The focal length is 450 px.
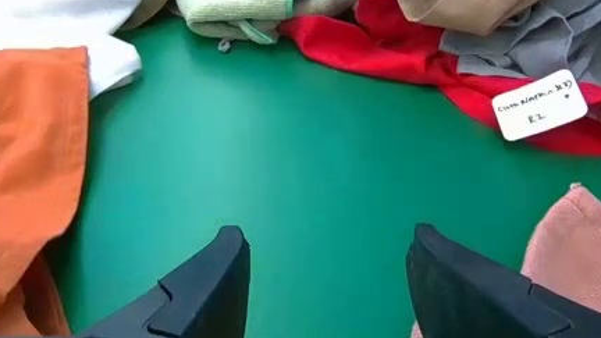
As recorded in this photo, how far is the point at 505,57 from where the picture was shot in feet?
1.126

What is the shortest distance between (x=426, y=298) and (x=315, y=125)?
0.804 feet

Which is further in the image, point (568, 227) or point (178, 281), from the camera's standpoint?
point (568, 227)

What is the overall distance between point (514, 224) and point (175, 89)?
262 mm

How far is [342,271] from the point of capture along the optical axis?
0.241 meters

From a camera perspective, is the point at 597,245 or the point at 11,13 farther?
the point at 11,13

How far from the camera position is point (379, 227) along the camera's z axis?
26.4 centimetres

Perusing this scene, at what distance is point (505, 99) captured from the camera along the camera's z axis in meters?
0.269

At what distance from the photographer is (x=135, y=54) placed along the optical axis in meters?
0.365

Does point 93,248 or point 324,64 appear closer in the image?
point 93,248

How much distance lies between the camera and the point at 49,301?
20.6 centimetres

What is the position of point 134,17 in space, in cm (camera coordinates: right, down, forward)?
(-15.8, -14.4, 42.2)

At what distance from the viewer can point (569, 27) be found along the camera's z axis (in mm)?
318

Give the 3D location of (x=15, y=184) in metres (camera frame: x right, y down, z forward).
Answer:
(-0.163, 0.009, 0.250)

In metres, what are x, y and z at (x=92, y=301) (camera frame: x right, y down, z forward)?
(-0.102, 0.064, 0.215)

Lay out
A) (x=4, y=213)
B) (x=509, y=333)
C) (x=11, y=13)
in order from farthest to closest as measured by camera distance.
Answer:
(x=11, y=13)
(x=4, y=213)
(x=509, y=333)

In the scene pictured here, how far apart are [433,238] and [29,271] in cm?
20.2

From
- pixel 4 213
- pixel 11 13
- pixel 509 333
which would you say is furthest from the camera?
pixel 11 13

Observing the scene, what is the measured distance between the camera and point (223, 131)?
1.056 ft

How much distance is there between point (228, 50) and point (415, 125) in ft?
0.597

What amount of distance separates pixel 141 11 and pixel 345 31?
19.8 cm

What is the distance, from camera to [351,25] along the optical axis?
38.2 cm

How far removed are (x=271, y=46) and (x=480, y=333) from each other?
0.371 metres
